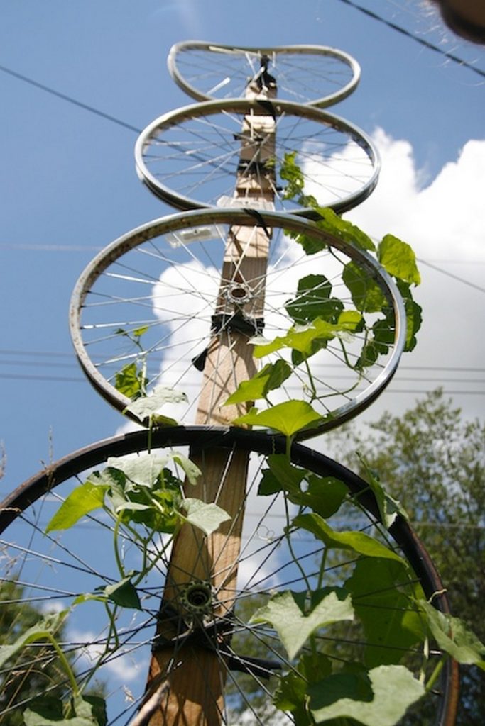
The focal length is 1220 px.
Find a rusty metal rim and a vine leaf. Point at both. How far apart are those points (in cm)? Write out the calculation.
Rusty metal rim: at (238, 218), depth ≈ 219.3 cm
Vine leaf: at (344, 537), depth ≈ 158.3 cm
Gap in the image plane ≈ 50.6 cm
Depth gap = 219.3 - 158.3 = 61.0 cm
Distance = sqrt(gap in the image plane^2 + depth gap^2) = sqrt(50.6^2 + 61.0^2) = 79.3 cm
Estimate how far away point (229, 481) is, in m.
1.84
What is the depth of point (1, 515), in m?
1.76
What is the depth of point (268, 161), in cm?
267.0
